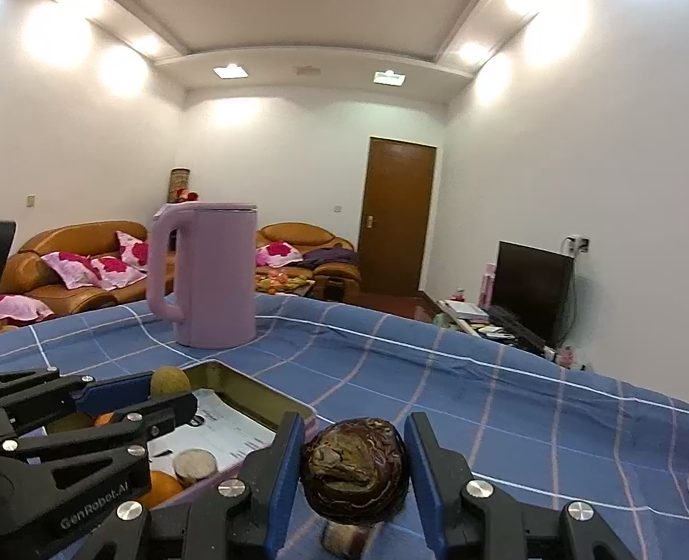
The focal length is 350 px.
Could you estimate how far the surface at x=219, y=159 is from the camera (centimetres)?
Approximately 424.9 cm.
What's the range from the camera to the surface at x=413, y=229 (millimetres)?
Approximately 4463 mm.
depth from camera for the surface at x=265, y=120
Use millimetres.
Approximately 4204 mm.
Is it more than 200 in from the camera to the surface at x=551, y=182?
No.
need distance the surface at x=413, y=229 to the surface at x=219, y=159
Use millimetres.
Approximately 2715 mm.
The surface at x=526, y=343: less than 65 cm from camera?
No.
